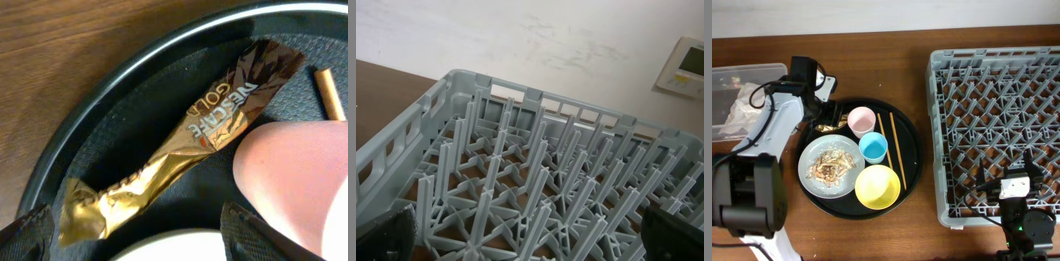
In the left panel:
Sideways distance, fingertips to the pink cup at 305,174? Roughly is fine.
right by 7 centimetres
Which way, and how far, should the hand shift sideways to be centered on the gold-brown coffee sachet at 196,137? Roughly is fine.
right by 3 centimetres
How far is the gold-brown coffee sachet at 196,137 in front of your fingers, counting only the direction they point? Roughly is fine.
~5 centimetres
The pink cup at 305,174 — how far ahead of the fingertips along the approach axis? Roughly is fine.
~1 centimetre
